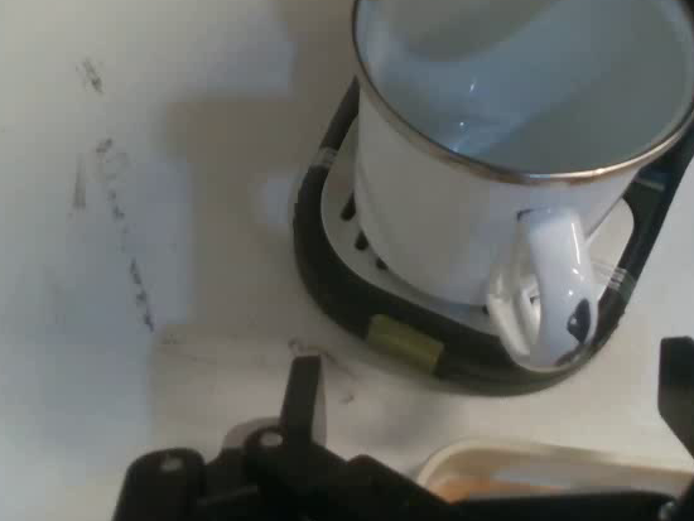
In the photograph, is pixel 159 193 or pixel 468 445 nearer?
pixel 468 445

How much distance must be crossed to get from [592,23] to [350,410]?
134mm

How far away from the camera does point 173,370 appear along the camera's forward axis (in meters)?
0.25

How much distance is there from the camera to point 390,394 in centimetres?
24.5

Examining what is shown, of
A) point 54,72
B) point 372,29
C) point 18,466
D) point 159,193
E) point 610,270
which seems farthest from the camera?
point 54,72

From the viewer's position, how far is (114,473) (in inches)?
9.05

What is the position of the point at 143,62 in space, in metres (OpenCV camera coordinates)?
(-0.082, -0.080, 0.307)

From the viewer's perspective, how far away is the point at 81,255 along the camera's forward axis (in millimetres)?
264

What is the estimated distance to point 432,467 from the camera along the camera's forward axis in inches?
8.61

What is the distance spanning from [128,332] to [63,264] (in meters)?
0.04

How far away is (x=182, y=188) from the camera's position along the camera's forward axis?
27.9 centimetres

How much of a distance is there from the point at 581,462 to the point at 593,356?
4.4cm

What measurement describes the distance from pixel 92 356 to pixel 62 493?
0.04 meters

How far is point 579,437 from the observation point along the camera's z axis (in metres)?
0.24

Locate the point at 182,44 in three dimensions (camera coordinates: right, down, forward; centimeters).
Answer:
(-6.7, -8.9, 31.2)

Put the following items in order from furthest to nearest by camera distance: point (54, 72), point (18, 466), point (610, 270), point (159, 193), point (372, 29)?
point (54, 72) > point (159, 193) > point (610, 270) > point (18, 466) > point (372, 29)

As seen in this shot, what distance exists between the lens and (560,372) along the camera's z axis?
24.6 centimetres

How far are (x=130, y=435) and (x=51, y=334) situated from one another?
0.04 metres

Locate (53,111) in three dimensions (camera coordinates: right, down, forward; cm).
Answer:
(-11.2, -5.7, 29.3)

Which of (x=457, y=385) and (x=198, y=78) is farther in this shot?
(x=198, y=78)

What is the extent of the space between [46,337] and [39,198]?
0.180 ft

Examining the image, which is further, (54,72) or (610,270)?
(54,72)

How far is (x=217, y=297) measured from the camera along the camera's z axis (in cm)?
25.8
